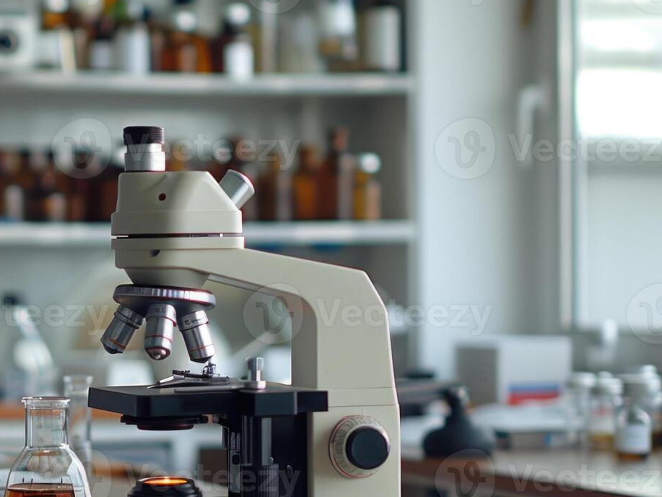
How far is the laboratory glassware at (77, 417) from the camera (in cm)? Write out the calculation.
Opposite edges: (87, 375), (88, 471)
Physical span ≈ 9.2 cm
Span in the image = sqrt((88 - 87)^2 + (471 - 375)^2) = 96 px
Focal length ≈ 2300 px
Distance = focal length * physical span / span in the image = 2300 * 9.2 / 96 = 220.4 cm
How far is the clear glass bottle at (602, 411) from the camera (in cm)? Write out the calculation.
Opposite edges: (611, 373), (596, 449)
Physical span ≈ 9.2 cm
Span in the image = sqrt((611 - 596)^2 + (449 - 373)^2) = 77 px
Distance = focal length * physical span / span in the image = 2300 * 9.2 / 77 = 274.8 cm
